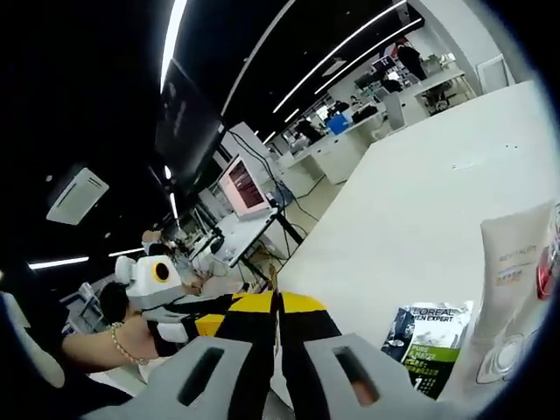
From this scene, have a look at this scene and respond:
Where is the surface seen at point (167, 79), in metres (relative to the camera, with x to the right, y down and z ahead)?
(-0.387, -0.466, 0.445)

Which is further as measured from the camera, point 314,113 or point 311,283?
point 314,113

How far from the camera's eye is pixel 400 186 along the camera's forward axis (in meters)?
0.45

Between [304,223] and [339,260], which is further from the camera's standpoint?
[304,223]

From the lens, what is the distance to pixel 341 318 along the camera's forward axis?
0.27 metres

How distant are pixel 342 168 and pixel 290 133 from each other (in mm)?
3191

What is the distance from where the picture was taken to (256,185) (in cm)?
64.5

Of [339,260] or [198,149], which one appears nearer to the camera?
[339,260]

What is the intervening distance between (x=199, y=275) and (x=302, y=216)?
6.244 feet

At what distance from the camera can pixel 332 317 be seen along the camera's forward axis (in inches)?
11.38

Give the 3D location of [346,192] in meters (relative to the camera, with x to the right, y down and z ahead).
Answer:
(0.281, -0.075, 0.707)

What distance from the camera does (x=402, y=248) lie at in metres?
0.29

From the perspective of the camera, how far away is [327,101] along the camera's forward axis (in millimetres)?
4975

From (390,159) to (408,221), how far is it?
41.9cm

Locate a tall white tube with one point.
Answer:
(512, 297)

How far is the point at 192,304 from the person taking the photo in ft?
0.64

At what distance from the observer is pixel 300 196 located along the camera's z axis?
3883mm

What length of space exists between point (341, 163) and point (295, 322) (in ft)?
9.52
